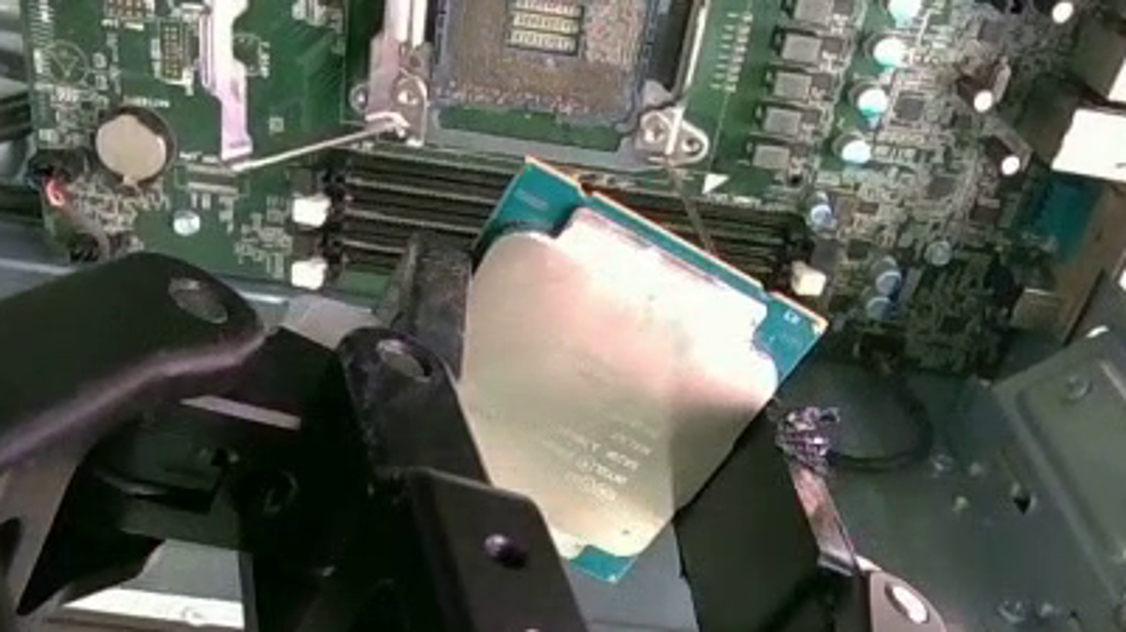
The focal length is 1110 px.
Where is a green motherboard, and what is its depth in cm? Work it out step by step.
Pixel: (765, 1)
Endpoints: (32, 70), (1062, 70)
Size in pixels = 1062 − 32 = 1030 px
Physical size ≈ 28.7 cm
Depth = focal length × physical size ÷ size in pixels = 1110 × 28.7 ÷ 1030 = 30.9 cm
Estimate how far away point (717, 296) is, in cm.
14.0
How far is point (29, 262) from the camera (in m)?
0.342
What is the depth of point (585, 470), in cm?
15.4
